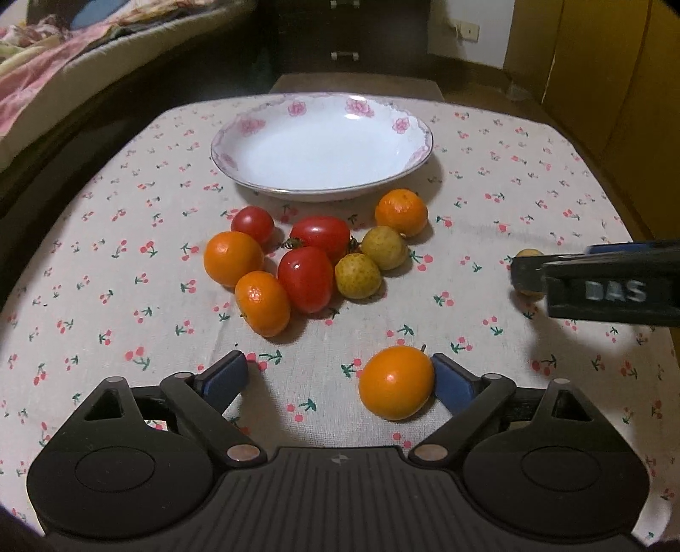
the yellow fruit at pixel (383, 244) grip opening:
3 cm
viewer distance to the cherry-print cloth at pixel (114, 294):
18 cm
